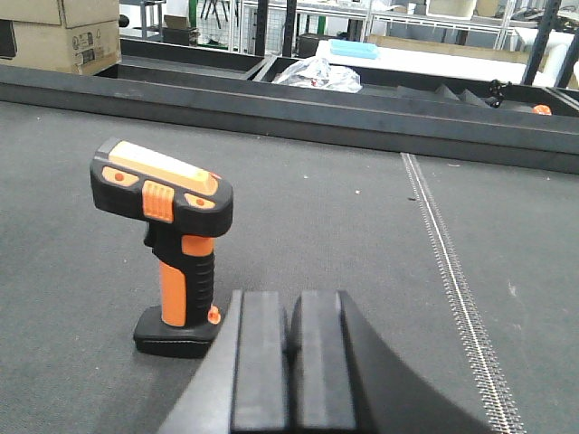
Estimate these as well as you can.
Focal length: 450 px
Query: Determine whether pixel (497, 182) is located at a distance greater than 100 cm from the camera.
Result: Nope
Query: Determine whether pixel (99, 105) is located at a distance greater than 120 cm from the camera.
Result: Nope
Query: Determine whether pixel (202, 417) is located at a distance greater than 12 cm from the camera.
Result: Nope
